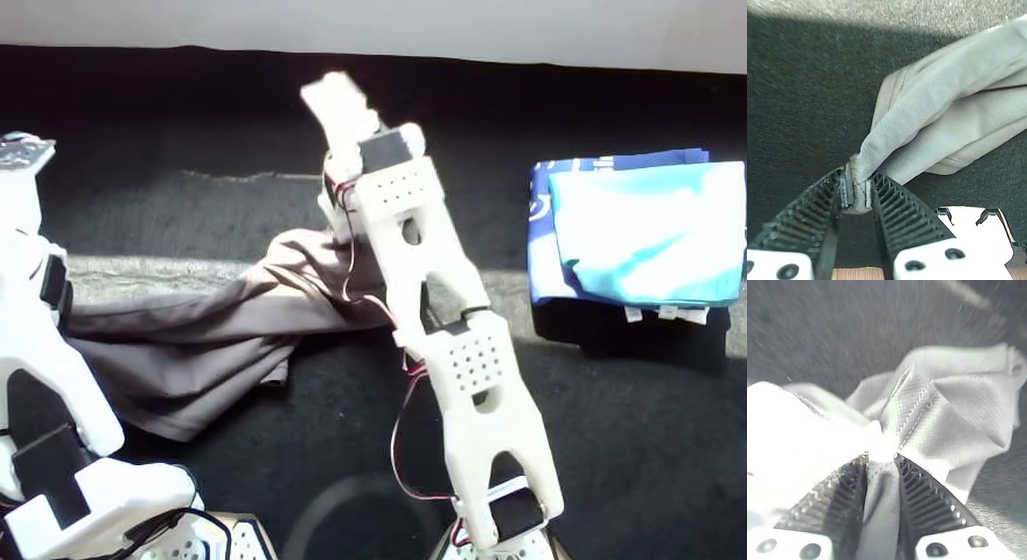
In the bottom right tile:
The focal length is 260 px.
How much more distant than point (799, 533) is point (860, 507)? around 2.7cm
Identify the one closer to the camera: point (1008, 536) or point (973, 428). point (973, 428)
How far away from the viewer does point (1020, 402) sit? around 16.6cm
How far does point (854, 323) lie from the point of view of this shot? around 15.7cm
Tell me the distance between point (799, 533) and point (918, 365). around 10.1cm
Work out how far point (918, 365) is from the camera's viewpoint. around 14.5cm
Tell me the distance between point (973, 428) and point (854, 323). around 9.2cm
